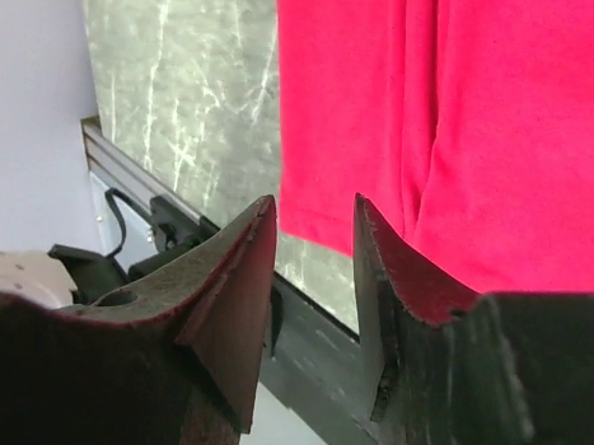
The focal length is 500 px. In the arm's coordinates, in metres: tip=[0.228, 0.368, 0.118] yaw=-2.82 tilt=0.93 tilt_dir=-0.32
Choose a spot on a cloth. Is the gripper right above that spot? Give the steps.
Cloth: at (503, 17)
Going straight down, the gripper lands at: (492, 132)
Gap right in the image ≈ 0.000 m
Gap up in the image ≈ 0.048 m
Image right, in the arm's axes = (cos(yaw), sin(yaw)) = (cos(-2.82), sin(-2.82)) = (-0.949, -0.316)
Image up, in the arm's axes = (-sin(yaw), cos(yaw)) = (0.316, -0.949)
Move = gap right * image right + gap up * image up = 0.000 * (-0.949, -0.316) + 0.048 * (0.316, -0.949) = (0.015, -0.046) m
Target = tip + move = (0.228, 0.368) + (0.015, -0.046) = (0.243, 0.322) m
Distance to move = sqrt(0.015^2 + (-0.046)^2) = 0.048 m
Lined up (within 0.02 m)? 0.048 >= 0.02, so no
